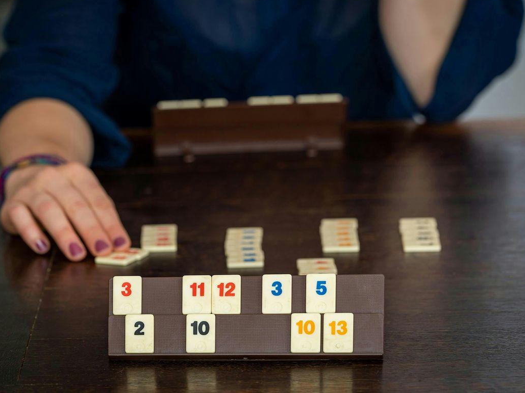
The camera is separated from the orange numbered tile group at pixel (339, 235) by 100.3 cm.
Depth-wise, pixel (211, 27) exceeds the beaded bracelet at pixel (22, 165) by 21.2 cm.
The depth of pixel (293, 36) is 134.1 cm.
For pixel (77, 38) versus pixel (184, 246), closer to the camera is pixel (184, 246).
Straight-line distance, the beaded bracelet at pixel (22, 165) to the orange numbered tile group at pixel (339, 235): 30.5 cm.
